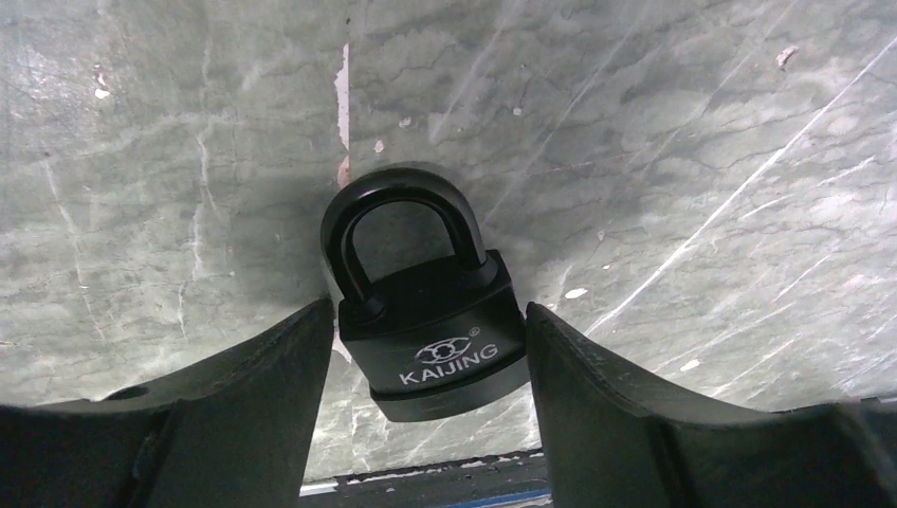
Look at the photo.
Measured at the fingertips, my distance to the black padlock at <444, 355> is 1.9 centimeters.
